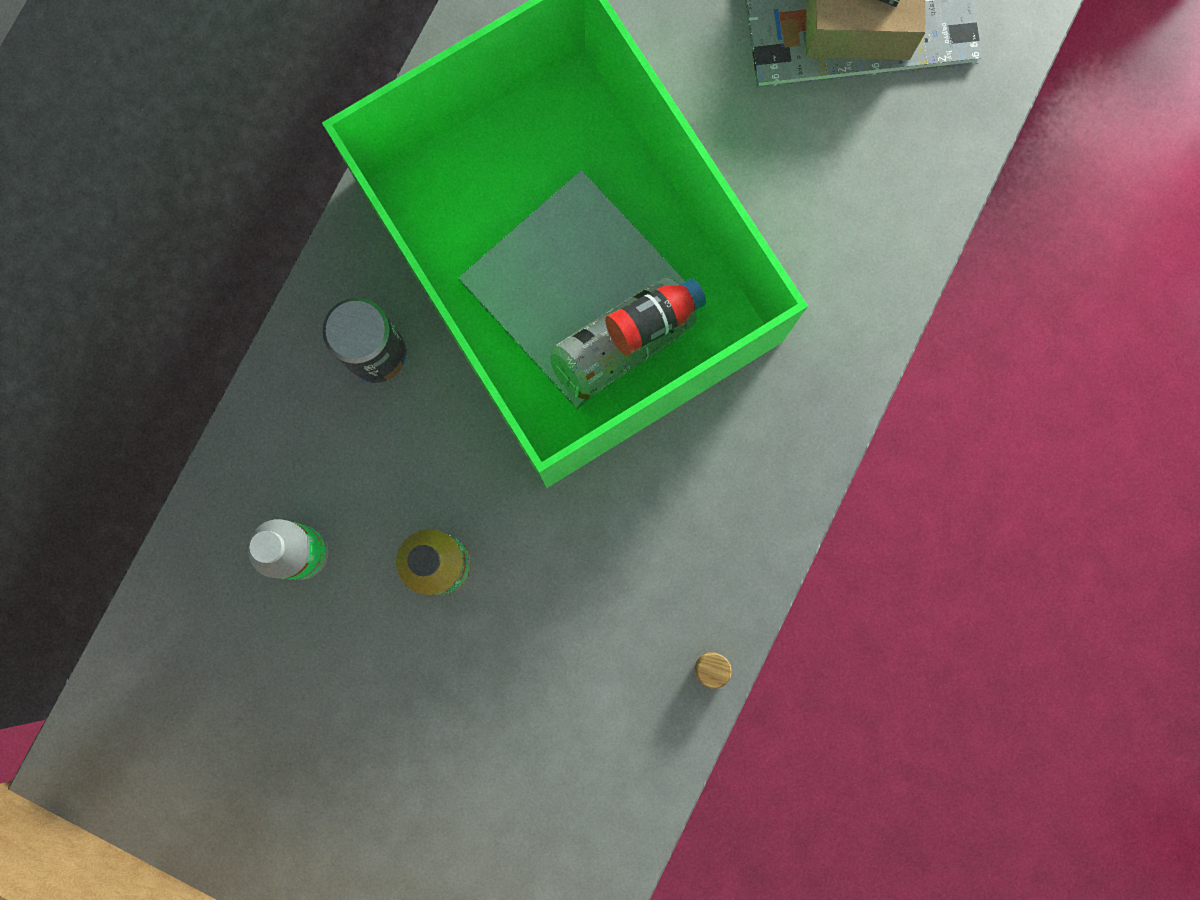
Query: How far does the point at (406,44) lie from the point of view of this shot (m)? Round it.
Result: 1.8m
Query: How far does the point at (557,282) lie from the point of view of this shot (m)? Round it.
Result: 1.4m
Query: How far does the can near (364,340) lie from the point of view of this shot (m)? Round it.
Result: 1.3m
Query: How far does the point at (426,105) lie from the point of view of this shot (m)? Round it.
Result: 1.3m
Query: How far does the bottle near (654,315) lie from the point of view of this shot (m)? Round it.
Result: 1.2m
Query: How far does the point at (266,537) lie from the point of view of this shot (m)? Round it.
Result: 1.2m
